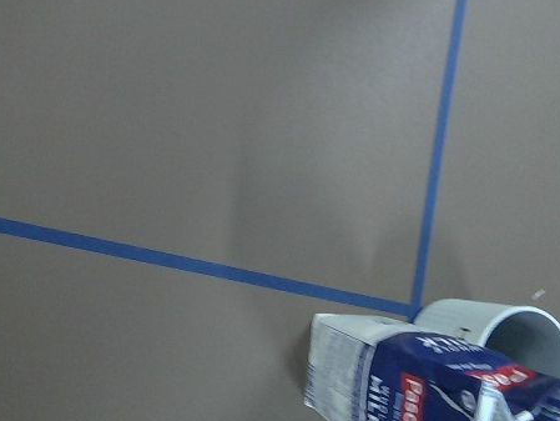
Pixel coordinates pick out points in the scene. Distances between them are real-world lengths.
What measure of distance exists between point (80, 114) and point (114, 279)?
11.7 centimetres

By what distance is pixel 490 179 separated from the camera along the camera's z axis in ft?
1.63

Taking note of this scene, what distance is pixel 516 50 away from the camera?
50.7cm

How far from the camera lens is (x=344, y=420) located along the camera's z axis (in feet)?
1.15

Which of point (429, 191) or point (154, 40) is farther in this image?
point (429, 191)

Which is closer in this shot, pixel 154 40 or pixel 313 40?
pixel 154 40

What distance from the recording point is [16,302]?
390mm

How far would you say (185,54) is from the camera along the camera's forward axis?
1.399ft

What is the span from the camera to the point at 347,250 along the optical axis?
458 millimetres

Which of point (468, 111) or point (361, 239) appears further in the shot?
point (468, 111)

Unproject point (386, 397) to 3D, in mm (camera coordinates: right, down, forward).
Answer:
(57, 102, 311)

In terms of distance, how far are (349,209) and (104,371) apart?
21.9 cm

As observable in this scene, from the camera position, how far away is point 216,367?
42.5 cm

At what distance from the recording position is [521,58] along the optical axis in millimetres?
508

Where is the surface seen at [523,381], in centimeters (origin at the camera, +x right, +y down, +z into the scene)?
(11.5, 8.1, 27.1)

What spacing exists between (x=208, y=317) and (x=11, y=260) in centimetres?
14.0

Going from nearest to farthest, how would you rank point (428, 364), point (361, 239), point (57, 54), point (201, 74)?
1. point (428, 364)
2. point (57, 54)
3. point (201, 74)
4. point (361, 239)

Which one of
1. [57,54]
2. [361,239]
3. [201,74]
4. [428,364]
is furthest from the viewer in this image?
[361,239]

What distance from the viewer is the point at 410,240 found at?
0.47 metres

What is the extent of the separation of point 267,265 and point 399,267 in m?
0.11

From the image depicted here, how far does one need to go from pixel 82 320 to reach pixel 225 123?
173 millimetres

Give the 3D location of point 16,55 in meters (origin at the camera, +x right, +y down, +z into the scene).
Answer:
(-0.177, -0.104, 0.395)

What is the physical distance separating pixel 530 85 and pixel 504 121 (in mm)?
43
